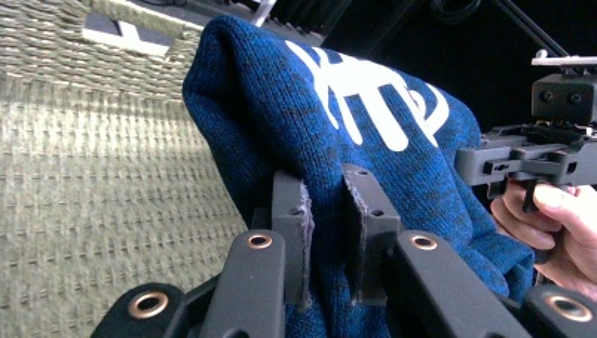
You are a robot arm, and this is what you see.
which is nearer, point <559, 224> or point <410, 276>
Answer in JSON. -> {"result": "point <410, 276>"}
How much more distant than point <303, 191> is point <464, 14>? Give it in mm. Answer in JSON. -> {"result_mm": 1374}
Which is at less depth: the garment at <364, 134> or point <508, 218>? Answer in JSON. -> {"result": "garment at <364, 134>"}
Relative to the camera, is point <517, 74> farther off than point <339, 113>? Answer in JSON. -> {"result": true}
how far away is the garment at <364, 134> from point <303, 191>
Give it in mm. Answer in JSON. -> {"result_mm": 67}
